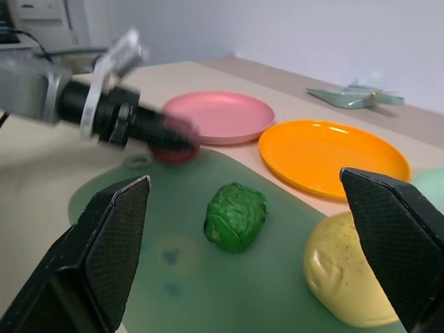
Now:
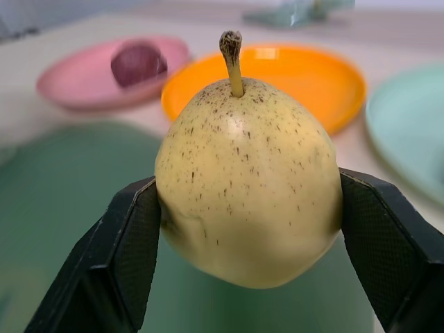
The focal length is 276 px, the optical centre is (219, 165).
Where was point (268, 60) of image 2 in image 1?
[334, 133]
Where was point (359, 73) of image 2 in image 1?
[406, 160]
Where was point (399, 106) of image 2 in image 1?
[434, 189]
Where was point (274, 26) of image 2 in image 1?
[334, 105]
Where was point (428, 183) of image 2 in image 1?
out of view
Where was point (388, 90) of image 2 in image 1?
[427, 176]
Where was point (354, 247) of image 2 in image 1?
on the gripper
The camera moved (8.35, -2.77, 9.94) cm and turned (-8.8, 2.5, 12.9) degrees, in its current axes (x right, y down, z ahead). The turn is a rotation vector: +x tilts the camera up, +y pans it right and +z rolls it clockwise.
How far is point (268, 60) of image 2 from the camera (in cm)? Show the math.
Same point in image 1: (334, 133)
Lens distortion: small
With the camera's turn undone = (334, 133) rotated by (8.8, -2.5, -12.9) degrees = (309, 66)
Parallax in x = 309 - 268 = 41 px
Pixels from centre = 309 - 219 = 90 px
Depth = (focal length * move right - pixels from centre * move ahead) / parallax = (276 * 8.35 - 90 * 9.94) / 41 = (2304.6 - 894.6) / 41 = 1410 / 41 = 34.4 cm
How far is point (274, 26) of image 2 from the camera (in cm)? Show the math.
Same point in image 1: (334, 105)
Lens distortion: small
With the camera's turn undone = (334, 105) rotated by (8.8, -2.5, -12.9) degrees = (304, 36)
Parallax in x = 304 - 274 = 30 px
Pixels from centre = 304 - 219 = 85 px
Depth = (focal length * move right - pixels from centre * move ahead) / parallax = (276 * 8.35 - 85 * 9.94) / 30 = (2304.6 - 844.9) / 30 = 1459.7 / 30 = 48.7 cm
